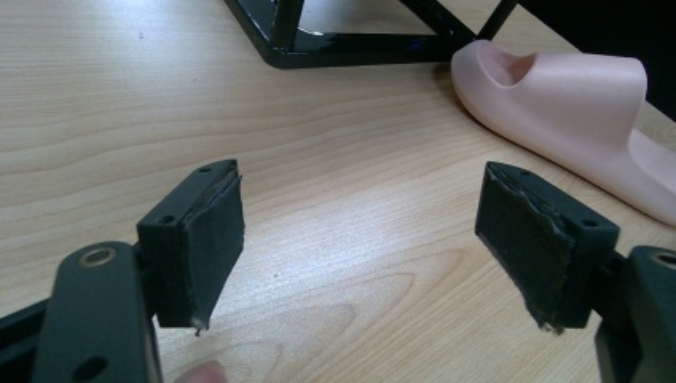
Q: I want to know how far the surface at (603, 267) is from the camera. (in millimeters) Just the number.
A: 72
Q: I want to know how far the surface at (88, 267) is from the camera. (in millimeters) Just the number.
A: 66
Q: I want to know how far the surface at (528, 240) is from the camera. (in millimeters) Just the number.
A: 86
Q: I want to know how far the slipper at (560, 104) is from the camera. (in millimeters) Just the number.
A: 264
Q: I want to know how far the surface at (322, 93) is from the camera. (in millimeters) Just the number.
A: 248
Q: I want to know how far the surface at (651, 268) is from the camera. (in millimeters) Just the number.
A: 63
